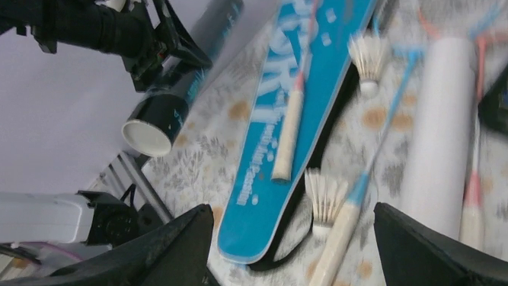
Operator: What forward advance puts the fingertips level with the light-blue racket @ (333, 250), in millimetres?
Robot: About 103 mm.
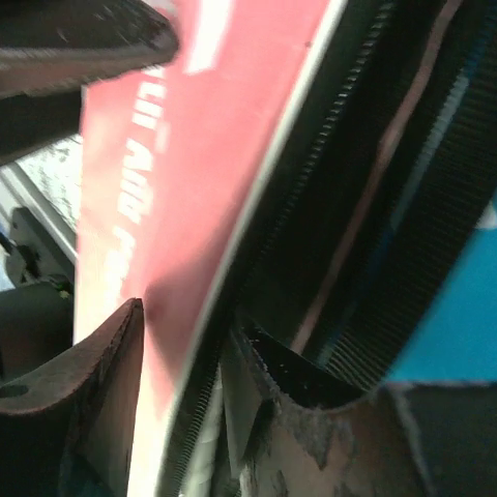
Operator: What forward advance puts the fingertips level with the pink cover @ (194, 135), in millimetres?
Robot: About 39 mm.
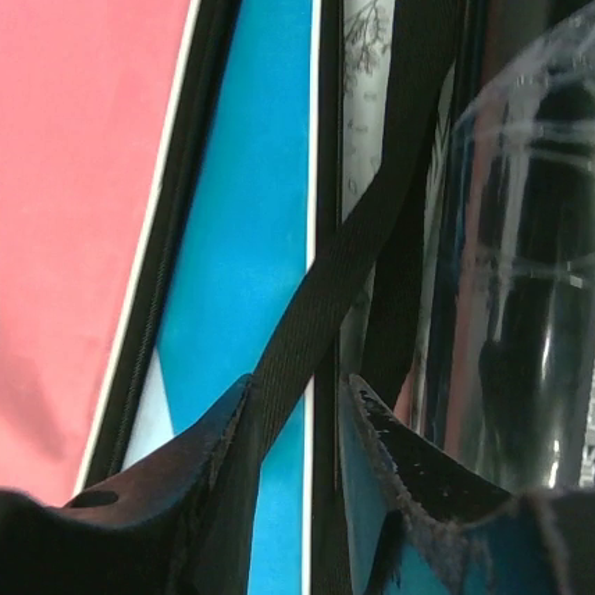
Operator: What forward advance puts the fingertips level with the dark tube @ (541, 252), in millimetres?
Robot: About 32 mm.
